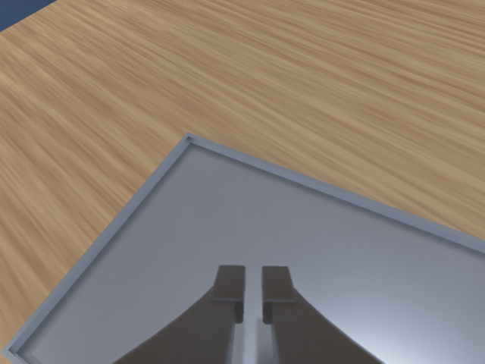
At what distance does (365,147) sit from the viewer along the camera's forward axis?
0.901 feet

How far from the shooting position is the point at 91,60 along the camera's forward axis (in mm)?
394

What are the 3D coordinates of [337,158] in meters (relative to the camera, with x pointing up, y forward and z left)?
(0.017, 0.273, -0.067)

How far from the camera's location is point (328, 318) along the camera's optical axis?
0.678ft

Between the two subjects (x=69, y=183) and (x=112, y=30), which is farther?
(x=112, y=30)

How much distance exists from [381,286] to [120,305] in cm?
15.0

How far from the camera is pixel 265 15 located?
0.394 m

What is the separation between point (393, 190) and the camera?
250 mm

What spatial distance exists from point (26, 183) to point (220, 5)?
10.47 inches

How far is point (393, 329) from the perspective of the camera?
19.9 centimetres

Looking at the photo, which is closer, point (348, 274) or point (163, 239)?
point (348, 274)

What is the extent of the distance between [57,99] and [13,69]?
90 mm

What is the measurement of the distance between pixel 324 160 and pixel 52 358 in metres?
0.208

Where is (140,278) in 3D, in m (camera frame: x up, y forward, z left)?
(-0.059, 0.238, 0.063)

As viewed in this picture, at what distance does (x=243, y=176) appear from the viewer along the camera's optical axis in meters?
0.272

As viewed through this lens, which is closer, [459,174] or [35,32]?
[459,174]

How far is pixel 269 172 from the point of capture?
27.0 cm

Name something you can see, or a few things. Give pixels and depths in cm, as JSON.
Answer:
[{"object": "tray", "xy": [254, 223], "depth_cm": 24.8}]
